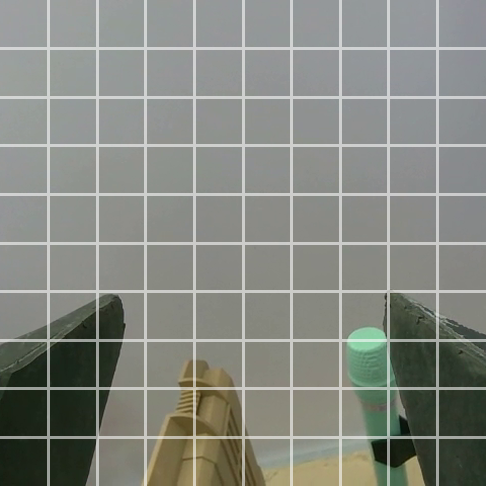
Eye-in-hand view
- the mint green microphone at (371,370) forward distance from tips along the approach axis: 101 mm.
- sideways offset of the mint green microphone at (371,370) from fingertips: Right 103 mm.
